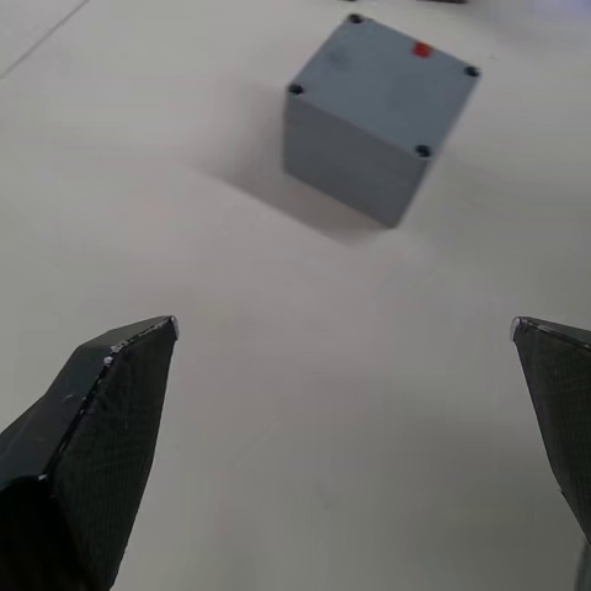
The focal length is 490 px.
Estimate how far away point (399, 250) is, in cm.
26.6
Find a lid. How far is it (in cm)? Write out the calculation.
Location: (383, 81)
Endpoints: (316, 53), (457, 114)
Span in the image = sqrt((457 - 316)^2 + (114 - 53)^2) = 154 px
Physical span ≈ 7.6 cm
Distance = focal length * physical span / span in the image = 490 * 7.6 / 154 = 24.2 cm
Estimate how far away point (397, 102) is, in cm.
23.3
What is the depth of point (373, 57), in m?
0.245
